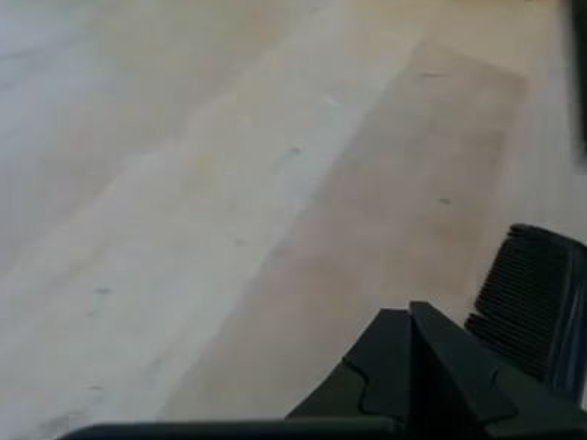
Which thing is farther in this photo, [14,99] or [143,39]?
[143,39]

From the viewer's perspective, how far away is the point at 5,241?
3.07 inches

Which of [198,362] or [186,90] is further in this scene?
[186,90]

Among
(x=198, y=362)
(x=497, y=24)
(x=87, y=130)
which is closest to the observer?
(x=198, y=362)

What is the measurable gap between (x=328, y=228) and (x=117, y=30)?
7.3 centimetres

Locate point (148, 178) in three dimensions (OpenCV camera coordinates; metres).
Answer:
(-0.024, -0.007, 0.088)

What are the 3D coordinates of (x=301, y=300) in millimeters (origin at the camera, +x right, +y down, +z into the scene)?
(2, 13, 76)

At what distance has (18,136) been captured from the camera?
9.0 centimetres

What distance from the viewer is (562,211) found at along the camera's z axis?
0.098 meters

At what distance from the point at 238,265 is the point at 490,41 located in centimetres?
10.1

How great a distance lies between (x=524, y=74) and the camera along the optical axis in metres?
0.125

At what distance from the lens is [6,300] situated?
0.074 meters

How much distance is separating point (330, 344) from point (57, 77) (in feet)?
0.241

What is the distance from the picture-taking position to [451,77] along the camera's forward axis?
0.117 meters

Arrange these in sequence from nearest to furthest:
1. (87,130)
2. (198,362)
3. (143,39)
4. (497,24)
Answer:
(198,362)
(87,130)
(143,39)
(497,24)

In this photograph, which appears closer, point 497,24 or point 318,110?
point 318,110

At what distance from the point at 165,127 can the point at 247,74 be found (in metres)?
0.024

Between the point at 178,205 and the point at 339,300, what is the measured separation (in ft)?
0.104

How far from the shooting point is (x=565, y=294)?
8.8cm

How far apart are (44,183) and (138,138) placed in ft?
0.056

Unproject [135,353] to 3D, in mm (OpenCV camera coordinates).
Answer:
(-22, 19, 71)

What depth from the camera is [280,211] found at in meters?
0.087

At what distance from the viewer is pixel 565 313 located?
0.085 m
